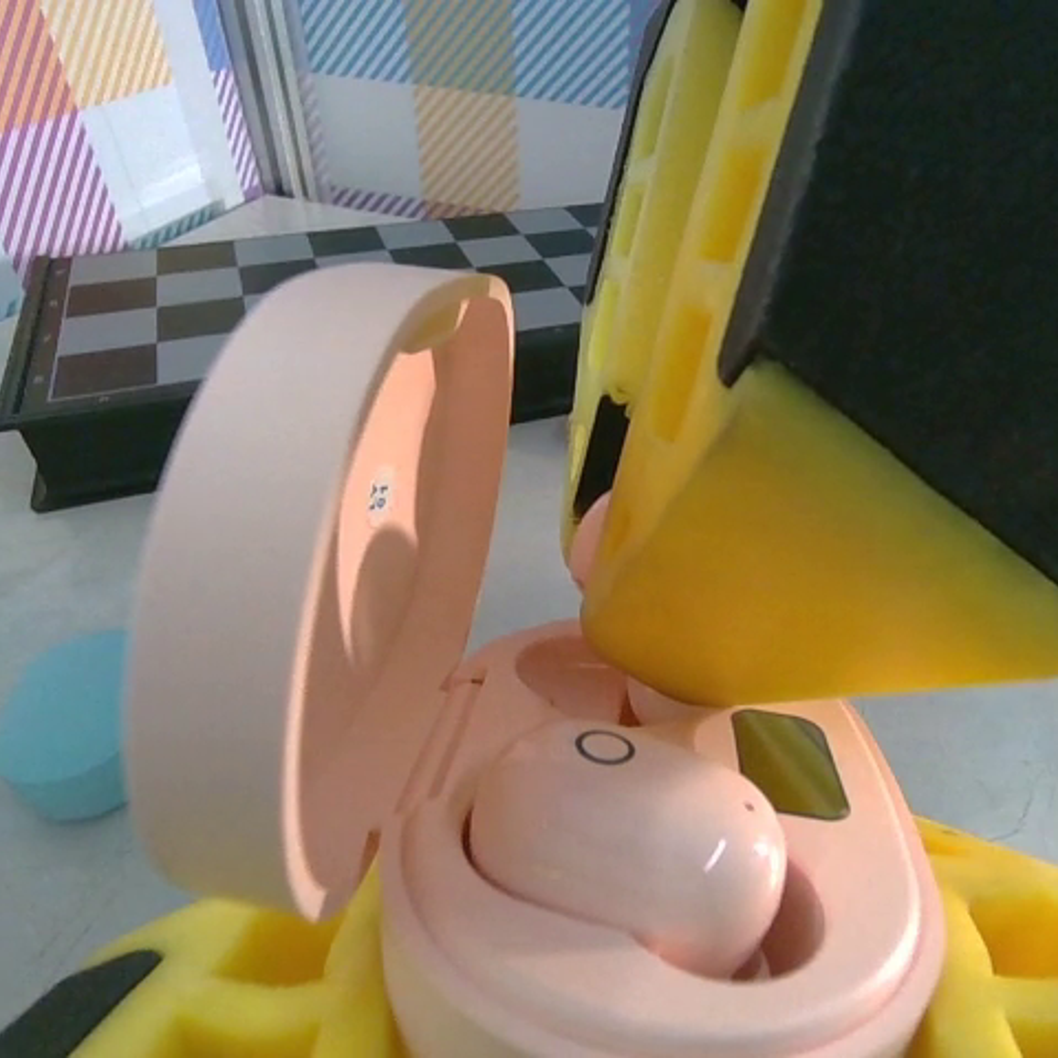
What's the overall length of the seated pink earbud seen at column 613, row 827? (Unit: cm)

2.1 cm

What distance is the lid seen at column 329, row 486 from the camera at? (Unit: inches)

1.6 in

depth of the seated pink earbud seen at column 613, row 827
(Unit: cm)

5.3 cm

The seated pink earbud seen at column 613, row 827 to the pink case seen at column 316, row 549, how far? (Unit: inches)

1.0 in

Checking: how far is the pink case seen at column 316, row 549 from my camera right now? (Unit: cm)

4.1 cm

